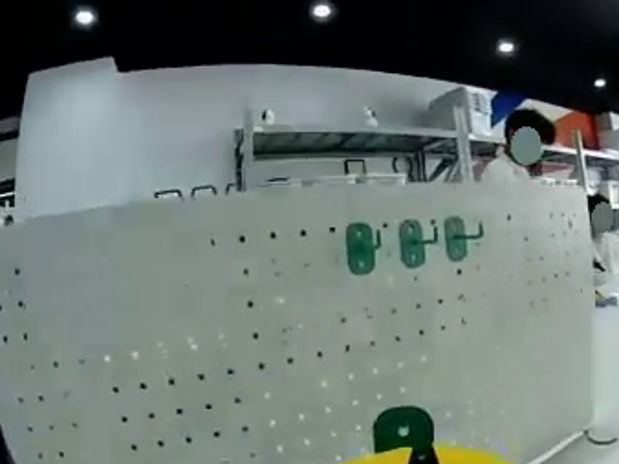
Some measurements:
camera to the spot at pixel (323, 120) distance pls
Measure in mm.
2963 millimetres
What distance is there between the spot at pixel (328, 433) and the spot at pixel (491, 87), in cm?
407.0 centimetres
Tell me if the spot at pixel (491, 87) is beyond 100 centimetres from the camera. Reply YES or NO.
YES
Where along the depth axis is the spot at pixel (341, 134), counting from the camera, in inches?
97.6 inches
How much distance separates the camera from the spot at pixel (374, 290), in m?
0.338 metres
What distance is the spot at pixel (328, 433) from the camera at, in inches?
12.4 inches
